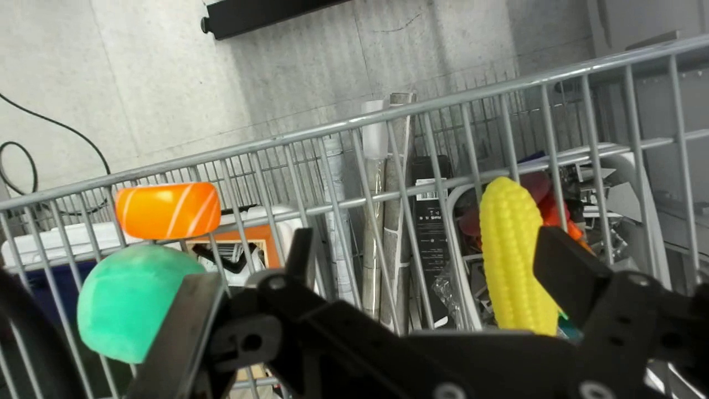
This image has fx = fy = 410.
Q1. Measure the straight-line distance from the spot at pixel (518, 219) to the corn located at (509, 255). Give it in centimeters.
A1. 1.8 cm

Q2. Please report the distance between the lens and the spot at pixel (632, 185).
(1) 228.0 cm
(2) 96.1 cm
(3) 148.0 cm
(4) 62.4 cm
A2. 4

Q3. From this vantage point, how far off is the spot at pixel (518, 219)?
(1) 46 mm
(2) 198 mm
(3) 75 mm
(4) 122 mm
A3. 2

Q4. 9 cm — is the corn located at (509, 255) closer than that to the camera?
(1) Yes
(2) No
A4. 2

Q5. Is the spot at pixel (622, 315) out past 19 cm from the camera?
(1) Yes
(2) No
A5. 2

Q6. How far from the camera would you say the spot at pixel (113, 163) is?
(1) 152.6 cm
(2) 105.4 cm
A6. 2

